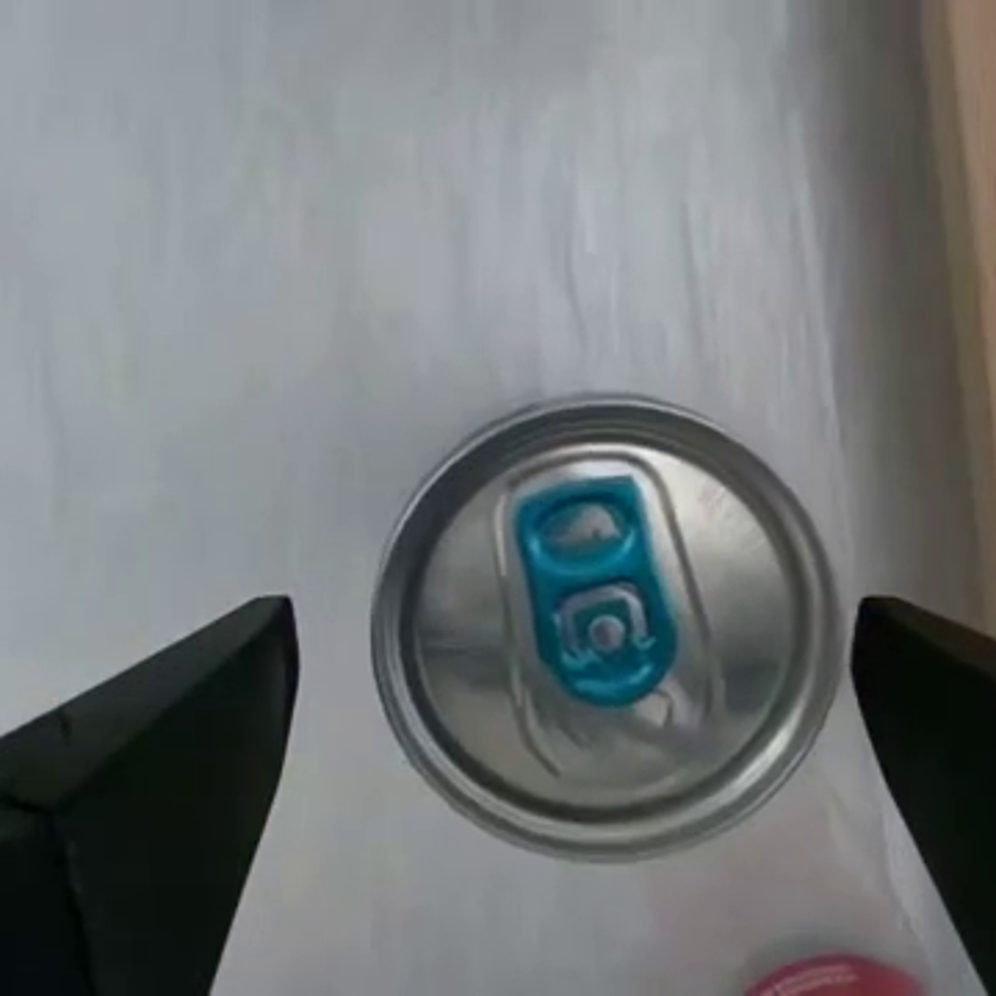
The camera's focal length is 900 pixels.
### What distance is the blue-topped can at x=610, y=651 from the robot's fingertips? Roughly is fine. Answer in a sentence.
I'd put it at 0.01 meters.

